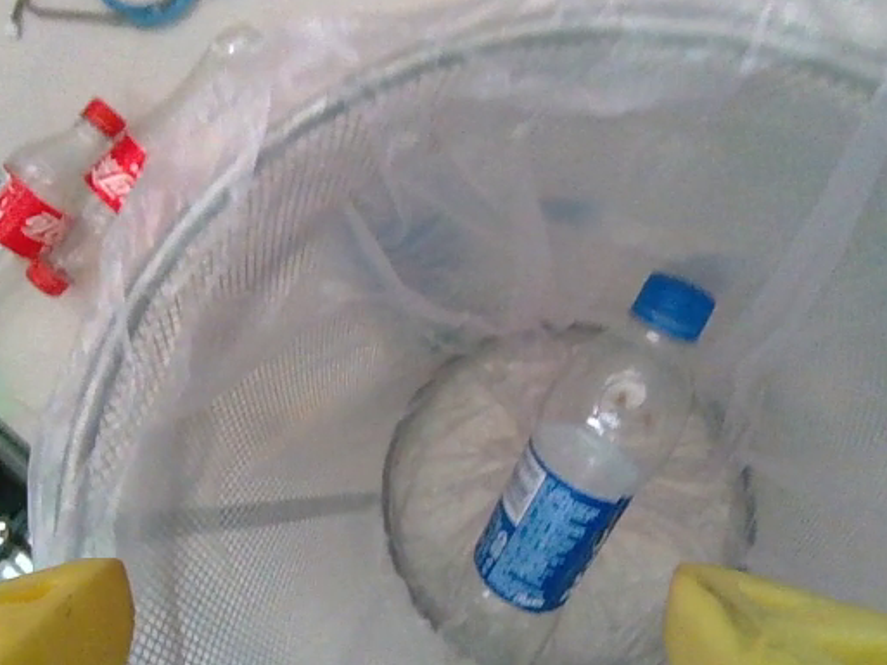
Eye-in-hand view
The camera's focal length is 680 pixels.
- i need the depth for the blue-labelled bottle near 583,487
Report lengths in centimeters. A rough figure will do. Number only.
= 30
- Would lining up on the blue-labelled bottle near 583,487 mean heading right?
= Yes
